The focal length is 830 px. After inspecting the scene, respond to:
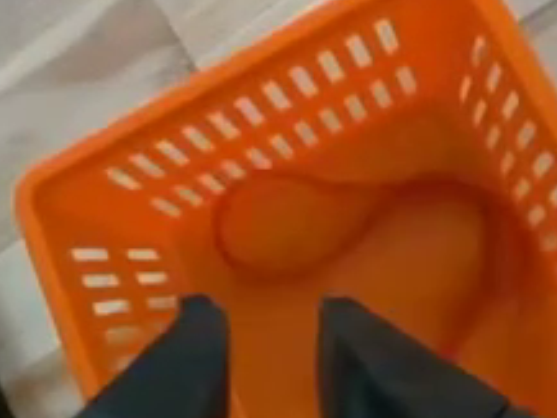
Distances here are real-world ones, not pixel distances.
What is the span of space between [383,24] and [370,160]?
0.140 ft

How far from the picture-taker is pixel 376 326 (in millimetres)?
99

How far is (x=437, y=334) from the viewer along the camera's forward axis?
0.704 feet

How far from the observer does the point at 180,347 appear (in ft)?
0.294

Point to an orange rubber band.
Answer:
(358,234)

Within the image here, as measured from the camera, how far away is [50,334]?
24.2 cm

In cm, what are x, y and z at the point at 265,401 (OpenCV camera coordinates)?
(-0.4, 5.1, 22.3)

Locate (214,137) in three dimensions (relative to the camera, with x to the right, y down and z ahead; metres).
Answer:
(-0.016, -0.017, 0.198)

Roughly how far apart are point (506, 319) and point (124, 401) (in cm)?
15.3

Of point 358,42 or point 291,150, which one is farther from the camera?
point 291,150

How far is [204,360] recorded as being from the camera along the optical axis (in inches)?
3.40

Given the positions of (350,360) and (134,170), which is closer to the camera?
(350,360)

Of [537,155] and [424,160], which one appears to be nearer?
[537,155]

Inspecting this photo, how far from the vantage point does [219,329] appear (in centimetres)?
9.6

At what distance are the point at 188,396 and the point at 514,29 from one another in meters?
0.116

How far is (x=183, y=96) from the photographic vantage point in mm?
180

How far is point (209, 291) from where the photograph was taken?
228mm

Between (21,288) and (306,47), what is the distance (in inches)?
4.81
